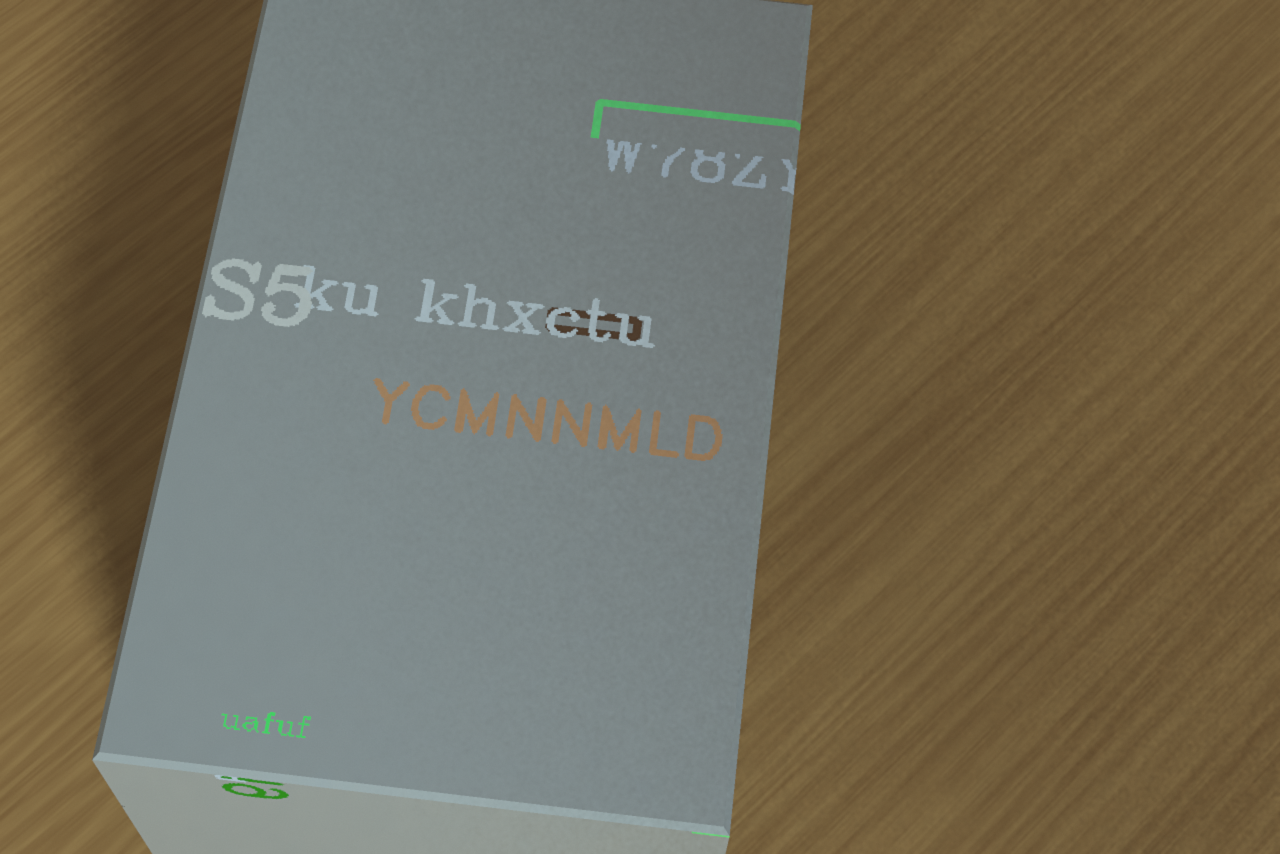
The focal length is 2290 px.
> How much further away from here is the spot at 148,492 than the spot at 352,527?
71 mm
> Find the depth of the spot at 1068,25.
391 mm
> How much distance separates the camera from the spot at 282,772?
265 mm
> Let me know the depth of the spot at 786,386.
360 mm
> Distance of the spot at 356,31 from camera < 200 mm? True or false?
false
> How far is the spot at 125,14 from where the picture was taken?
387 mm
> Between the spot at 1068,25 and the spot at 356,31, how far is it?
139 mm
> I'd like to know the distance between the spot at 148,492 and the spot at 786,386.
100 mm
